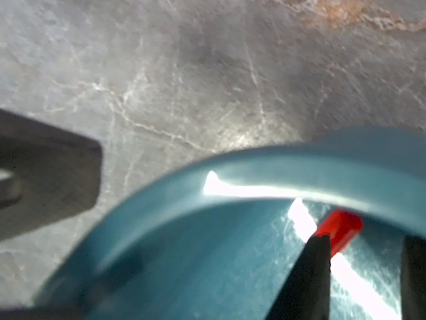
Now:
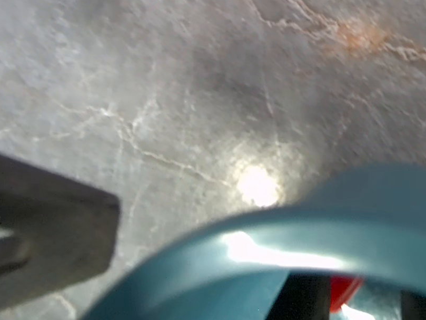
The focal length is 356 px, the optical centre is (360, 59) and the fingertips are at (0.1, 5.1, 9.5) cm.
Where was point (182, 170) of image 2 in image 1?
[173, 139]
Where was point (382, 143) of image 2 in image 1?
[361, 109]
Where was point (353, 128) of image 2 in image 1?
[334, 96]
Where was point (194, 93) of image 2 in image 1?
[181, 66]
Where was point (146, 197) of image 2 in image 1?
[139, 167]
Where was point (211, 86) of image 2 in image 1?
[197, 59]
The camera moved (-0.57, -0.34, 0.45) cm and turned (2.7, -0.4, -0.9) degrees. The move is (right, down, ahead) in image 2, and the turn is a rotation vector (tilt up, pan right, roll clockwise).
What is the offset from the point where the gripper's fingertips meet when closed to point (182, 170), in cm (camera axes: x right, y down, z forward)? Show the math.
In image 1: (173, 139)
Lens distortion: small, but non-square pixels can throw off triangulation
Depth ~ 11.7 cm
Right of the camera ~ -5.9 cm
Down from the camera ~ 3.4 cm
From the fingertips = (right, down, depth) - fingertips = (-5.9, 3.4, 11.7) - (0.1, 5.1, 9.5) = (-6.0, -1.7, 2.2) cm
Would the fingertips close on that exact spot? no
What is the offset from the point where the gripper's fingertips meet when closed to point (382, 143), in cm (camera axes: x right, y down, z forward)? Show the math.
In image 1: (361, 109)
Lens distortion: small
Corrected for the turn = (361, 109) rotated by (-2.7, 0.4, 0.9) degrees = (363, 126)
Disparity in x = 363 - 382 = -19 px
Pixels from centre = 363 - 360 = 3 px
Depth = (focal length * move right - pixels from centre * move ahead) / disparity = (356 * (-0.57) - 3 * 0.45) / (-19) = (-202.92 - 1.35) / (-19) = -204.27 / (-19) = 10.8 cm
Right of the camera ~ 0.7 cm
Down from the camera ~ 2.3 cm
From the fingertips = (right, down, depth) - fingertips = (0.7, 2.3, 10.8) - (0.1, 5.1, 9.5) = (0.6, -2.8, 1.3) cm
Would the fingertips close on that exact spot? no
